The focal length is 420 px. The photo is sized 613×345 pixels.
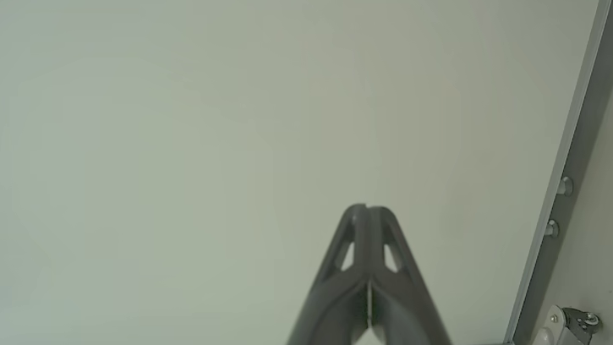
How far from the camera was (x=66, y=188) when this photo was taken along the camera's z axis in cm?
71.6

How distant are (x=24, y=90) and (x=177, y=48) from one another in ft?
0.770

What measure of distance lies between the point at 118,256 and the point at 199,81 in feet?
1.190

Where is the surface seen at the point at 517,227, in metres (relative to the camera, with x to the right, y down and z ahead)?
(0.406, 0.106, 0.757)

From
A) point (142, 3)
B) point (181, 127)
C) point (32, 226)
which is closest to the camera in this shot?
point (142, 3)

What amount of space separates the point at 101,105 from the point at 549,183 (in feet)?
2.493

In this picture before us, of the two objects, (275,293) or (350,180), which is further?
(275,293)

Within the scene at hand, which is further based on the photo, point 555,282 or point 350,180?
point 555,282

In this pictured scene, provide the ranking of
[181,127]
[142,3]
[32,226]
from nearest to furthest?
[142,3] → [181,127] → [32,226]

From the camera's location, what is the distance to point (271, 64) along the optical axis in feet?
2.079

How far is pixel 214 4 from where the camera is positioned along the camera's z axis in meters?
0.598

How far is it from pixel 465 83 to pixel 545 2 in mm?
161

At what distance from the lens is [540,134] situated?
0.670 m

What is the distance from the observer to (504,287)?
82.8 centimetres

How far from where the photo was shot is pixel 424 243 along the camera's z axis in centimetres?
77.6

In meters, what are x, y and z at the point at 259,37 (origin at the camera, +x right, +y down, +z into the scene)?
(-0.066, -0.195, 0.616)

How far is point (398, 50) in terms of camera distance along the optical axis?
0.618 metres

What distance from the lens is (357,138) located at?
683mm

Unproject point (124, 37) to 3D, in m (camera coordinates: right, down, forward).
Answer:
(-0.254, -0.190, 0.616)

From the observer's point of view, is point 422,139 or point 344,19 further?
point 422,139

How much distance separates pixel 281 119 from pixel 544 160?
466 mm

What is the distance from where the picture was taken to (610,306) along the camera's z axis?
648mm

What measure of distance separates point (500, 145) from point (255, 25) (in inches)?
17.38
